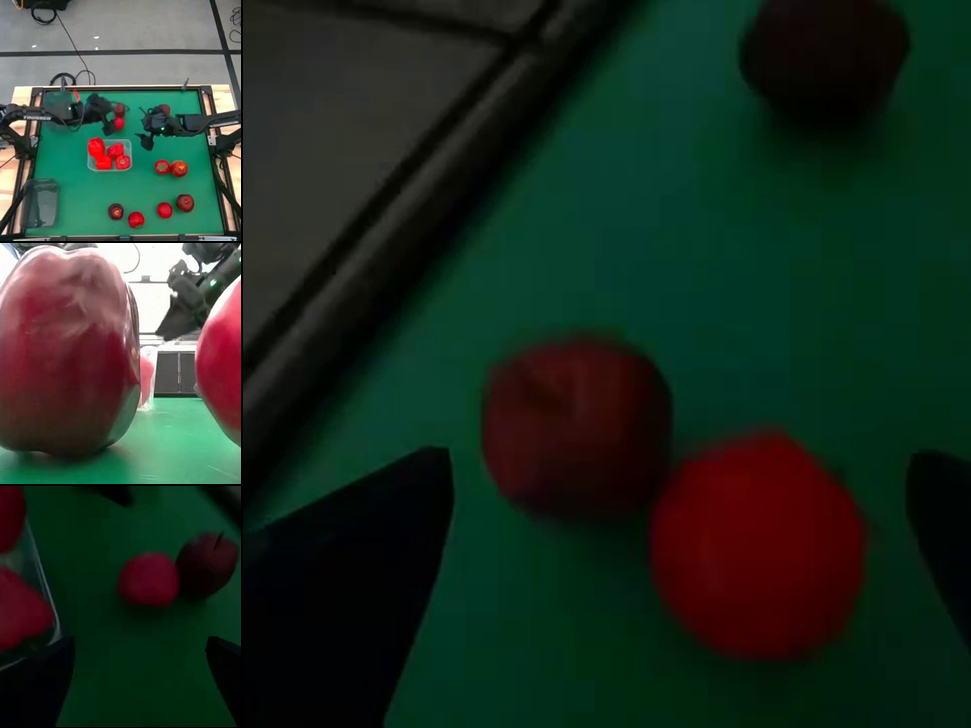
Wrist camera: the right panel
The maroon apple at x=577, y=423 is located 3.7 inches from the end effector's fingertips.
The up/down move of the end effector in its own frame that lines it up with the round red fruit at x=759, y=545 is 2.1 inches down.
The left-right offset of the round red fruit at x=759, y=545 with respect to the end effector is 1.0 inches right.
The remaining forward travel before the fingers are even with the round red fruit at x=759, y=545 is 2.3 inches.
